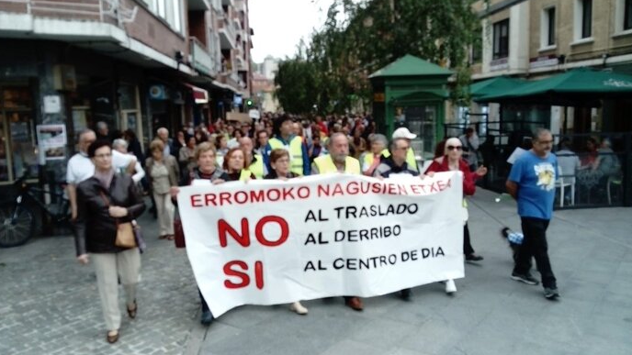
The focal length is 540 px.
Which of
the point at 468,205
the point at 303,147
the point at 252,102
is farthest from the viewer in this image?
the point at 252,102

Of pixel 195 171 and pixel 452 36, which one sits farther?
pixel 452 36

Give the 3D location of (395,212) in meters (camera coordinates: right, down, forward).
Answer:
(0.85, 0.37, 5.81)

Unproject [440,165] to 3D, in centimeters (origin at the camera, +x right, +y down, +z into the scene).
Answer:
(152, -15, 668)

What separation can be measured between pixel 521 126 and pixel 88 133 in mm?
11553

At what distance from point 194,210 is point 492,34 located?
28.8 metres

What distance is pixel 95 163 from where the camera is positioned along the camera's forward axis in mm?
5046

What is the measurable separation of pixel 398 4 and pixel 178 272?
11.1 m

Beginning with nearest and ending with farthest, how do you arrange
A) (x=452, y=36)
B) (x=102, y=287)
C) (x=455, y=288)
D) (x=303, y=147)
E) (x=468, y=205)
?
(x=102, y=287) → (x=455, y=288) → (x=303, y=147) → (x=468, y=205) → (x=452, y=36)

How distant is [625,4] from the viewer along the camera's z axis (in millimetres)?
19419

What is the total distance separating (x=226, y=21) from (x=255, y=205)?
32.2 m

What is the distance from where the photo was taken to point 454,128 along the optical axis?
16.4 metres

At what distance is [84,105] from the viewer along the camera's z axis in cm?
1202

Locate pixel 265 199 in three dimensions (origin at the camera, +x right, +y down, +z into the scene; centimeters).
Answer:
(-50, 22, 544)

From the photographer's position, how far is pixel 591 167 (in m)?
10.4

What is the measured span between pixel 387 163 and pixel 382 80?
6247 millimetres

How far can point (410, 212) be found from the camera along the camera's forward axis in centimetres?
588

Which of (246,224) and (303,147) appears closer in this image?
(246,224)

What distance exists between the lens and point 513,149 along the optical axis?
13.1 meters

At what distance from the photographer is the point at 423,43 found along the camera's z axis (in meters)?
15.5

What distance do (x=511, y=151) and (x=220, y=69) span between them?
64.6 feet

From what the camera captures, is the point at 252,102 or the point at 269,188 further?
the point at 252,102

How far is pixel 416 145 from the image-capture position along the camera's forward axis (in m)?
12.3
